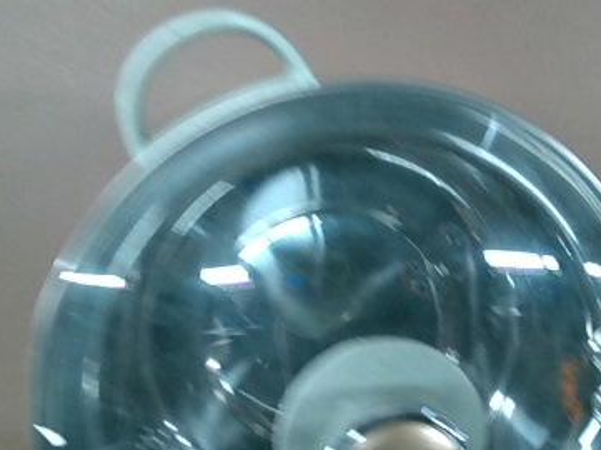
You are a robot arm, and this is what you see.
From the camera's viewpoint, the farther of the surface at (50, 90) and the surface at (287, 134) is the surface at (50, 90).
Between the surface at (585, 302) and the surface at (69, 135), the one closer to the camera is the surface at (585, 302).
The surface at (50, 90) and the surface at (69, 135) are 2.5 cm apart.
The 3D distance between the surface at (585, 302) and the surface at (287, 134) comes to 14.0 cm.
By my estimate, the surface at (568, 435) is 26.6 cm from the camera.
The camera sees the surface at (69, 35) at a depth of 34.3 cm.
The photo places the surface at (205, 354) at a depth of 27.6 cm.
